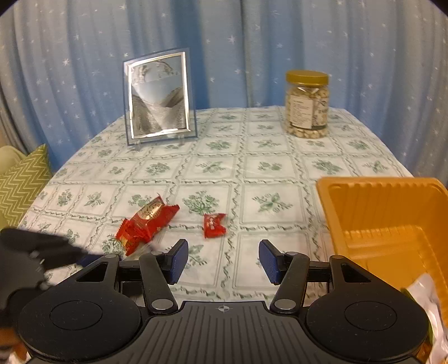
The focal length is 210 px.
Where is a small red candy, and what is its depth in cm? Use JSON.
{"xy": [213, 229], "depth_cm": 24.3}
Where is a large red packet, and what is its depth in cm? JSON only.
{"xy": [154, 215], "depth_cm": 25.4}
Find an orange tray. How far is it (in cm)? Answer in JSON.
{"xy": [389, 225], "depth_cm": 20.8}
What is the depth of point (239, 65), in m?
0.550
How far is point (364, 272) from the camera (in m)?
0.068
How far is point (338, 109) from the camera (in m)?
0.551
